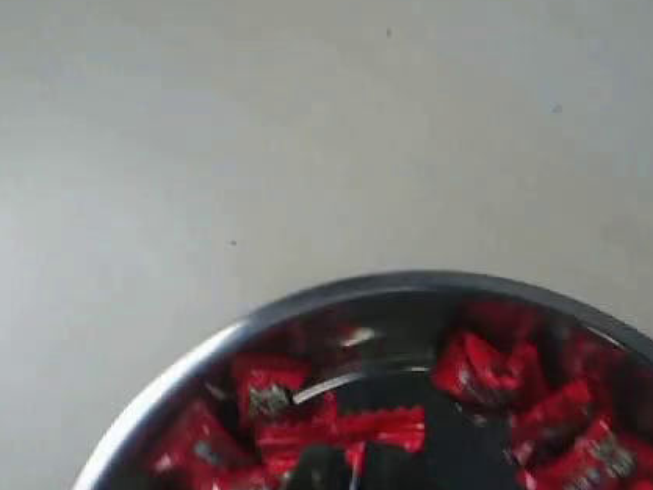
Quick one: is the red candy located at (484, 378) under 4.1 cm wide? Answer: yes
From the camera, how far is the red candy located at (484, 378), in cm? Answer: approx. 26.4 cm
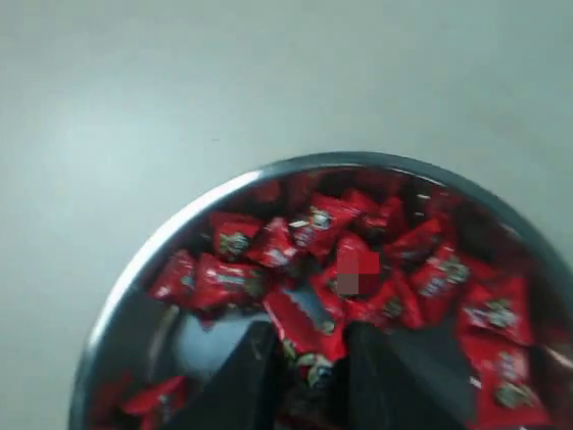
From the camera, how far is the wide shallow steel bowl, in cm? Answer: approx. 26.1 cm
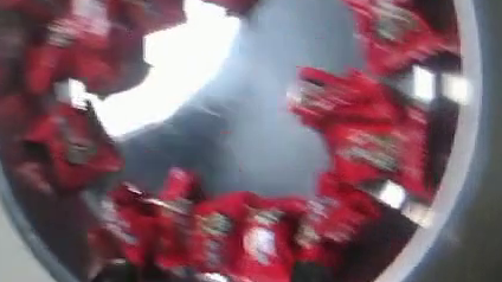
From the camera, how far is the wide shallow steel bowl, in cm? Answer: approx. 27.6 cm
